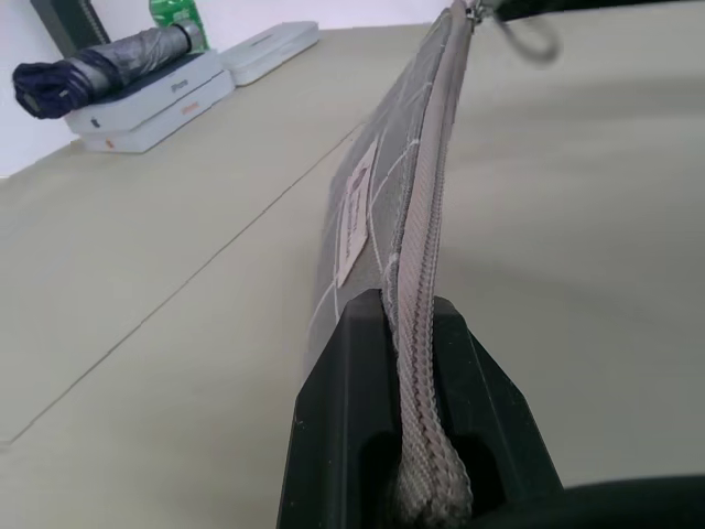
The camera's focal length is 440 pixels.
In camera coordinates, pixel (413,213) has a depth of 8 cm.
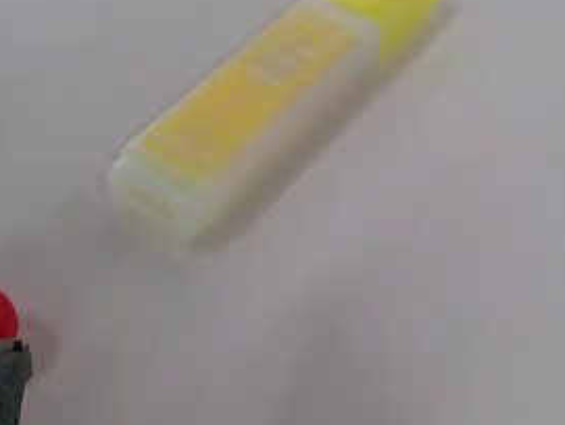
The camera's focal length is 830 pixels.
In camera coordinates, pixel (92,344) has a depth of 16 cm.
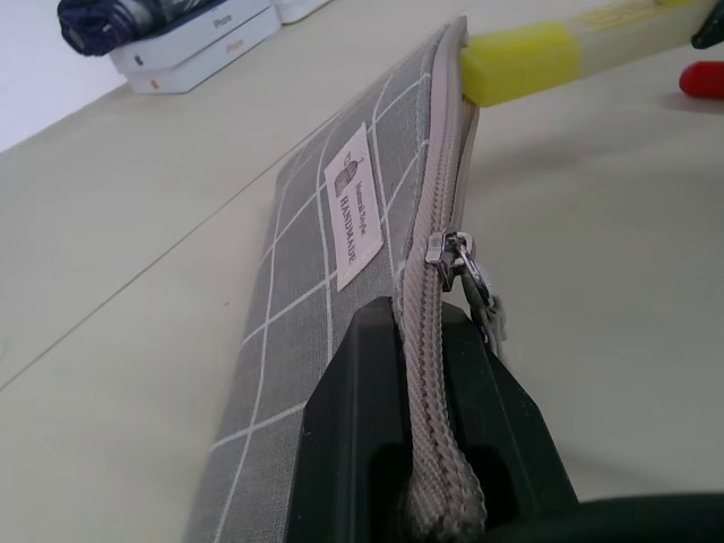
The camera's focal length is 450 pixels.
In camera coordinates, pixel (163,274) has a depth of 24 cm.
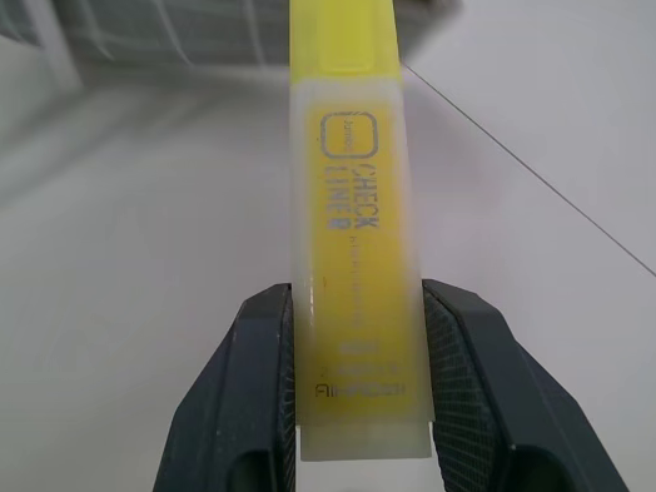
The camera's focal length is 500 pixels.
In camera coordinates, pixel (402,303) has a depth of 9 cm.
